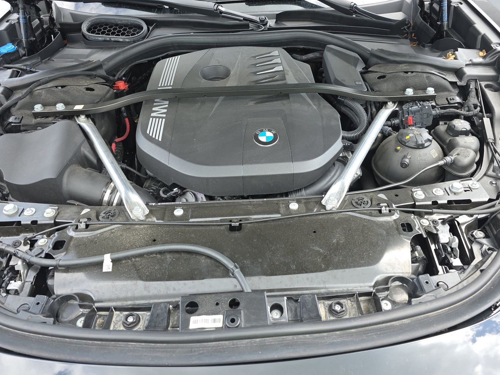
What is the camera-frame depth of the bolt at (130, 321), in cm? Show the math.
Edges: (122, 320), (140, 320)
Actual size across the view ≈ 3.6 cm
Size in the image = 140 - 122 = 18 px
Focal length ≈ 400 px
Depth = focal length · actual size / size in the image = 400 · 3.6 / 18 = 80.0 cm
